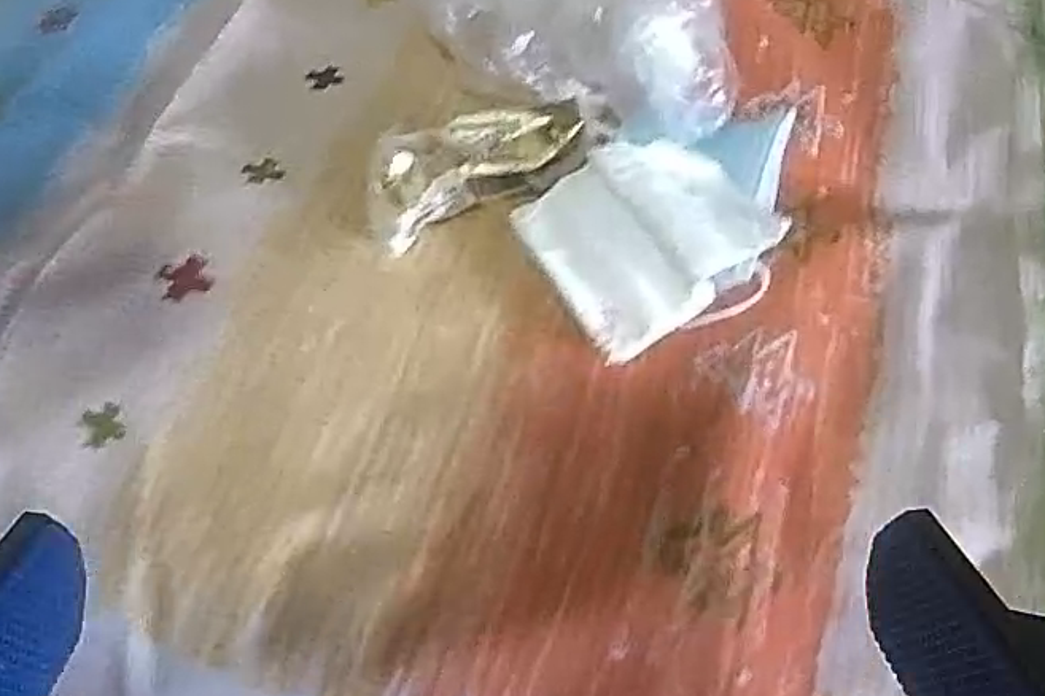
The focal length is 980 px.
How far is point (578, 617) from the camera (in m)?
0.26
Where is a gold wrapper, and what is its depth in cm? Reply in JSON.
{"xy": [425, 177], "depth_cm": 33.3}
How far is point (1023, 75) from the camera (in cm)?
41.2
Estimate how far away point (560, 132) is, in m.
0.34
